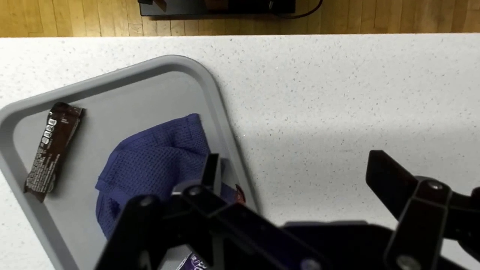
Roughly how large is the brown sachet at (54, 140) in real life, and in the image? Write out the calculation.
True size ≈ 12.5 cm
Edges: (33, 193), (69, 105)
Apparent size = √((69 - 33)² + (193 - 105)²) = 95 px
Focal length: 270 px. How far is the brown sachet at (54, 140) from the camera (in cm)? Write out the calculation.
Depth = focal length · true size / apparent size = 270 · 12.5 / 95 = 35.5 cm
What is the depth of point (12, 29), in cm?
117.1
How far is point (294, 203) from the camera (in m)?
0.41
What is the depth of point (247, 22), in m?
1.20
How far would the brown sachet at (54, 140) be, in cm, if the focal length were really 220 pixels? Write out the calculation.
Depth = focal length · true size / apparent size = 220 · 12.5 / 95 = 28.9 cm
